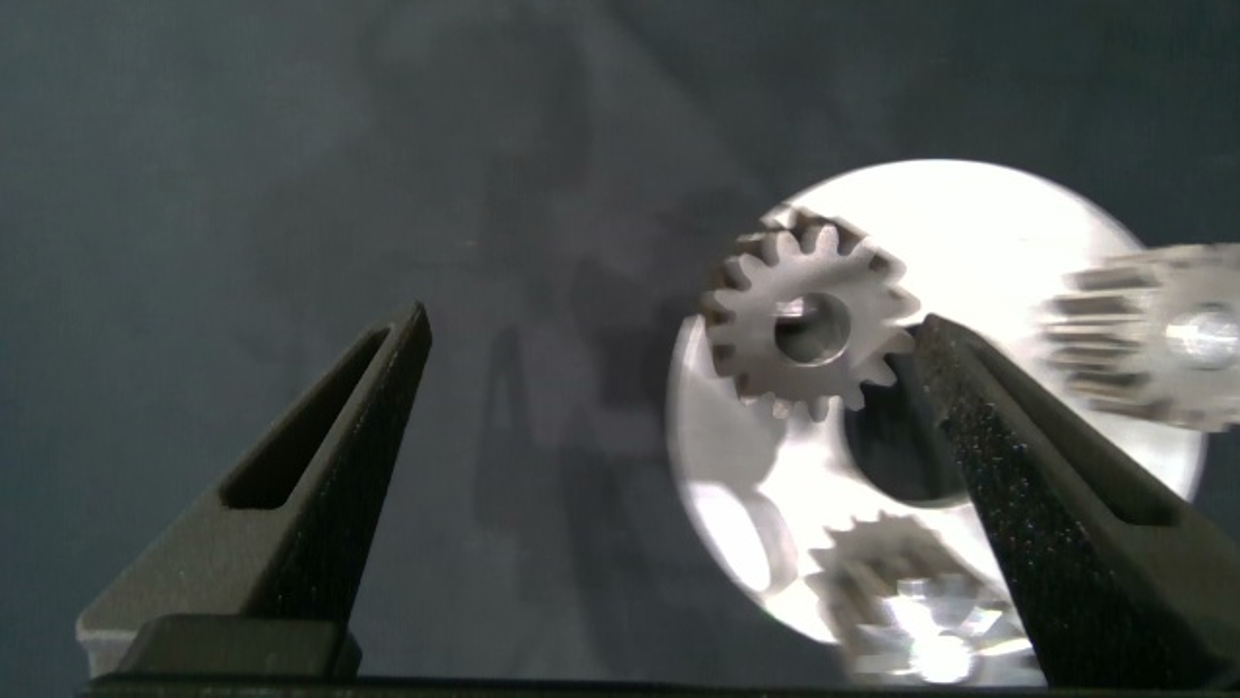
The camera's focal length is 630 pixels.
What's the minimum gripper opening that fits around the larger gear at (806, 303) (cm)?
About 3.6 cm.

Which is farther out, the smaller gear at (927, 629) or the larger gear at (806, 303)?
The smaller gear.

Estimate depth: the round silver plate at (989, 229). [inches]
About 6.9 in.

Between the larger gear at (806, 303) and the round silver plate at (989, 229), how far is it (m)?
About 0.086 m.

